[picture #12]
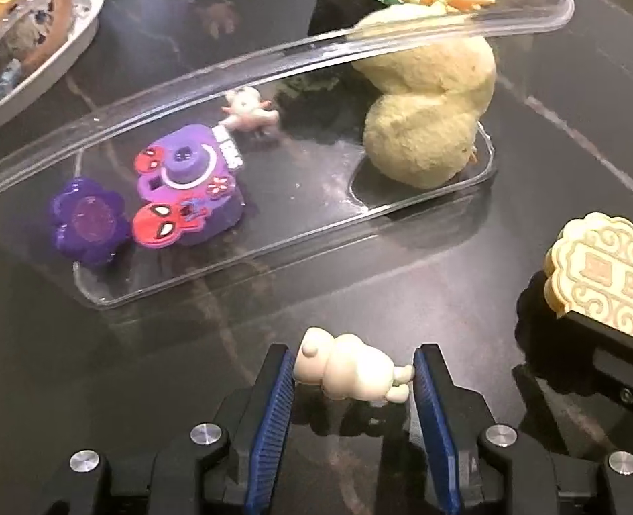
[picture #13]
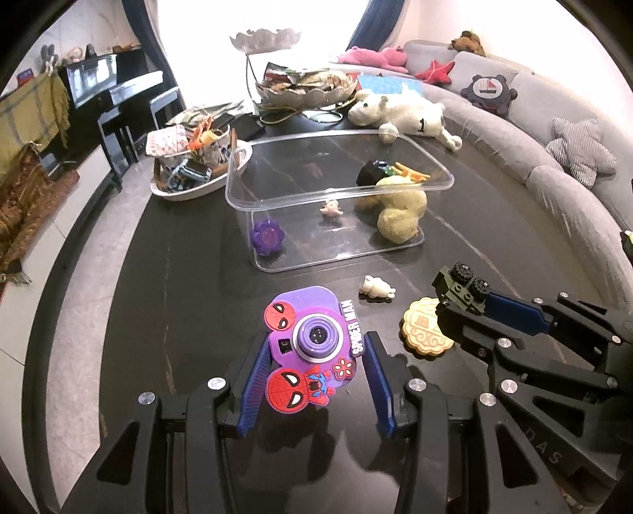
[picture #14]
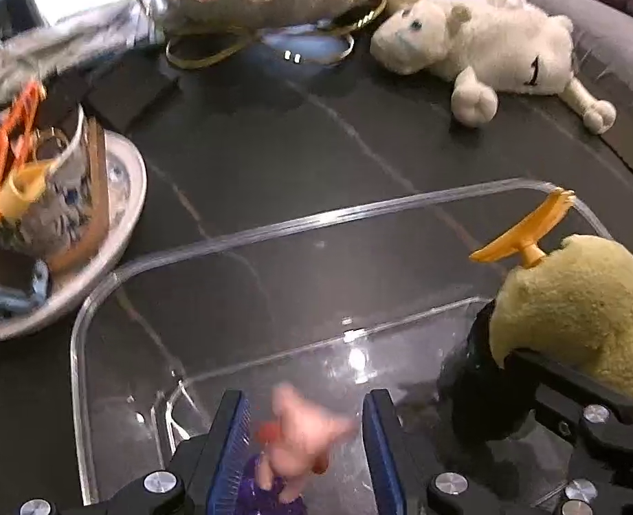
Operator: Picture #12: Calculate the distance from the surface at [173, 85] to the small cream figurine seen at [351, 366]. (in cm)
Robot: 8.5
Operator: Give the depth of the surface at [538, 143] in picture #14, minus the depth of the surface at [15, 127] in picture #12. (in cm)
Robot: 13.4
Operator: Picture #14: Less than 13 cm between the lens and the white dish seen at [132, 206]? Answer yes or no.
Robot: No.
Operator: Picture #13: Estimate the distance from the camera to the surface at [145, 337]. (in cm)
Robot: 21.5
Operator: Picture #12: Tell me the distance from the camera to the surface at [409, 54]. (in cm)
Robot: 14.1
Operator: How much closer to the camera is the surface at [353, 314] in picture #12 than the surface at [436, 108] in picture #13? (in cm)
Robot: 33.0
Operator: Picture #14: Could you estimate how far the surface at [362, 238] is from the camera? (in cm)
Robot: 18.4
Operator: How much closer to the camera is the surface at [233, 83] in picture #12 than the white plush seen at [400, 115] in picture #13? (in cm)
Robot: 38.9
